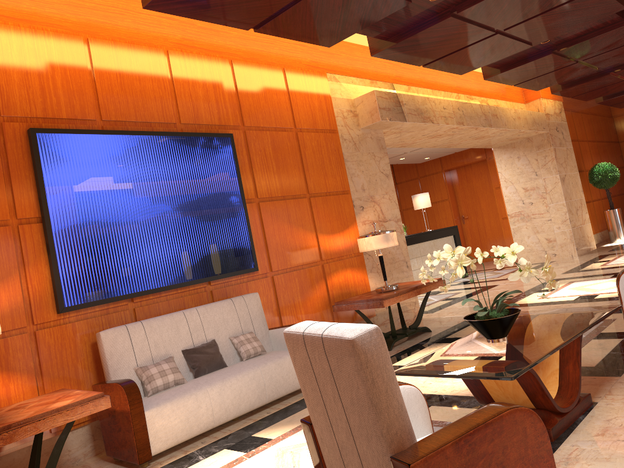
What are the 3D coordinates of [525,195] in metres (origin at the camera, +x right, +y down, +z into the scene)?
(4.79, -0.37, 12.10)

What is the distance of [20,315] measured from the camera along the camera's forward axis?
394cm

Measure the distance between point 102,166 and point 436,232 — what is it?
7961mm

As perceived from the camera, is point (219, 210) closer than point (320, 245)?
Yes

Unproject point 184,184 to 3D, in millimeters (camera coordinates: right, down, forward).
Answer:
(-1200, -259, 5100)

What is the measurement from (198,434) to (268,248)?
7.25 ft

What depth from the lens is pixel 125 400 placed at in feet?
12.0

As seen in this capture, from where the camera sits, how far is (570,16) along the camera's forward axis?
20.3ft

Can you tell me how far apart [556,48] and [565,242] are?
5.39m

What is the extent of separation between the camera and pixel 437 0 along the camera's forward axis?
17.3ft

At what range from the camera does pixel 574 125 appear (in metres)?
14.0

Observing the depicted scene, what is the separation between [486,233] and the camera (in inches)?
574

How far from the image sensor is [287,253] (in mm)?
5946

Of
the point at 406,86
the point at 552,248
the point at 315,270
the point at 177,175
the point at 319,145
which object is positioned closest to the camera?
the point at 177,175

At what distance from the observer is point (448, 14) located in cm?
551

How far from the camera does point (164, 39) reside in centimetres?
535

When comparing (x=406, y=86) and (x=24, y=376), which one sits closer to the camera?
(x=24, y=376)

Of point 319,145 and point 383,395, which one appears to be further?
point 319,145

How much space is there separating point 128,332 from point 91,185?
1.24m

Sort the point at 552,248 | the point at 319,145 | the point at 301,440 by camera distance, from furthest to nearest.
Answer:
the point at 552,248
the point at 319,145
the point at 301,440

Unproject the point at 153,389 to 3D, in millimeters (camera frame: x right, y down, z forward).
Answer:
(-1187, 1321, 4037)

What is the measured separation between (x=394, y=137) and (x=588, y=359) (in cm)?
509

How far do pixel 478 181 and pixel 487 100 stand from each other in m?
4.41
